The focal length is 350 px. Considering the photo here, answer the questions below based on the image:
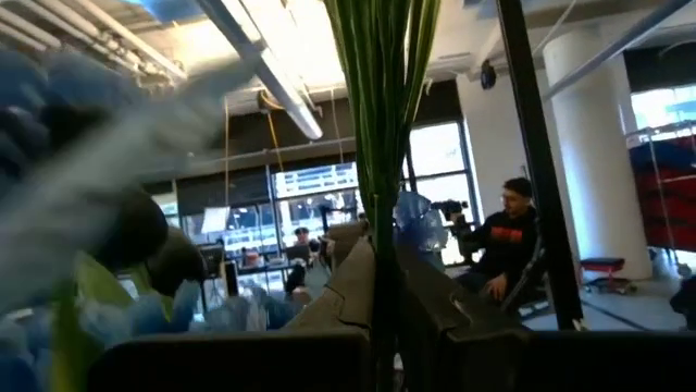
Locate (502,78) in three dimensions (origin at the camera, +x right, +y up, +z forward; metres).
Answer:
(1.835, 1.467, 4.276)

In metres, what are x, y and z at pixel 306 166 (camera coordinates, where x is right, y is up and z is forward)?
(-0.568, 0.425, 4.523)

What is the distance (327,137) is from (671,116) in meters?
3.794

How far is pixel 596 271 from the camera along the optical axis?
3759 millimetres

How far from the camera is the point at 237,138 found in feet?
15.161

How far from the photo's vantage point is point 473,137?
4.286m

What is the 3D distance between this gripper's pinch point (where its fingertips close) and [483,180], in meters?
4.405

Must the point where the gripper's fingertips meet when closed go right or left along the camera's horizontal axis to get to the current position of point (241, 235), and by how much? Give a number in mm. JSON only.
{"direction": "left", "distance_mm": 1384}

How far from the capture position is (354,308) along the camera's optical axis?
0.066m

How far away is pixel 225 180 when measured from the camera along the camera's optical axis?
4597 mm

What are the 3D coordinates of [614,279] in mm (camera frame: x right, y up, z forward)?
(2763, -843, 3669)

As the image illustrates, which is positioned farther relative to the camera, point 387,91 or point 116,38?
point 116,38

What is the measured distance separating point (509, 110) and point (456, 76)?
0.769 metres

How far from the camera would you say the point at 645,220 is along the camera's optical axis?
3.757 m

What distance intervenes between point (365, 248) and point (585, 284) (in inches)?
178.62

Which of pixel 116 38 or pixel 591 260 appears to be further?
pixel 591 260

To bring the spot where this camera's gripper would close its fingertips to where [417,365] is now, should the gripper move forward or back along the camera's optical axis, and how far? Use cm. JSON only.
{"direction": "back", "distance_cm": 3.7}

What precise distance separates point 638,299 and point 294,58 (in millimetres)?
3977

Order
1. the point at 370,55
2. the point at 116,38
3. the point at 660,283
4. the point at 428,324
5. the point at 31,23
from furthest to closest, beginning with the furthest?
the point at 660,283 > the point at 116,38 > the point at 31,23 > the point at 370,55 > the point at 428,324

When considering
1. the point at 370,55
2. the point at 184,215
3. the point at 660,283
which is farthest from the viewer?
the point at 184,215

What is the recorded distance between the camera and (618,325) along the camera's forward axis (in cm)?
272.7

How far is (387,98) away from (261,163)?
4.638m

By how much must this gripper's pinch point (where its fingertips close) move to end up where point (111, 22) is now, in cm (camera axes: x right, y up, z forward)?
(-174.2, 129.4, 240.2)

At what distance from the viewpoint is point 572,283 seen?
0.642 m

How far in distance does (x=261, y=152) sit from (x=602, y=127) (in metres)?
3.920

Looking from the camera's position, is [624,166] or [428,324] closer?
[428,324]

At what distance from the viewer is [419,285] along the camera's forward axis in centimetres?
7.6
